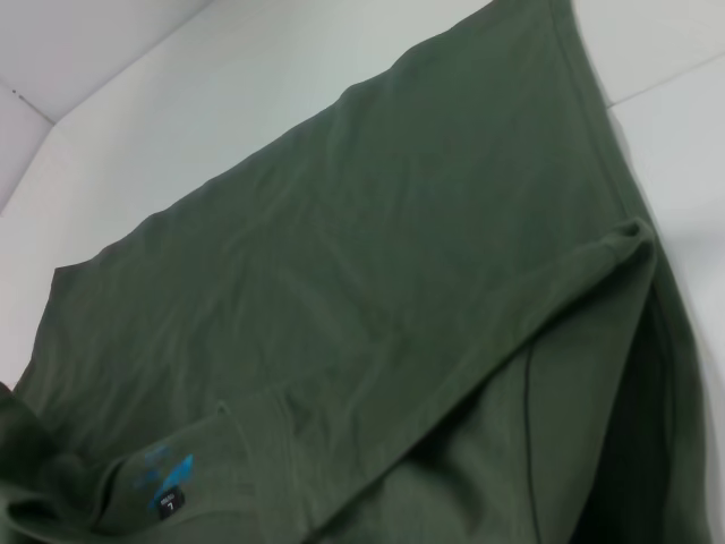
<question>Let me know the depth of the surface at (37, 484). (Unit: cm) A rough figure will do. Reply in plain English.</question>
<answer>Roughly 42 cm.</answer>
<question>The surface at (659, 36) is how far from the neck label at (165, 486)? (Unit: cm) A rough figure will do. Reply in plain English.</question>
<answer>36 cm or so.</answer>
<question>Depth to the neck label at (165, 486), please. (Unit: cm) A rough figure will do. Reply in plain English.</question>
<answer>Estimated at 39 cm.</answer>
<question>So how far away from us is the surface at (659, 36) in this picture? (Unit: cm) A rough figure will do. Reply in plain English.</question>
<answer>Roughly 36 cm.</answer>
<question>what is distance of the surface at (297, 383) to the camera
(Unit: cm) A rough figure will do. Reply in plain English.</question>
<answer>Close to 37 cm.</answer>
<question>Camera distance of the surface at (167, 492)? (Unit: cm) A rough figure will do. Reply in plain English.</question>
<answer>I'd say 38 cm.</answer>
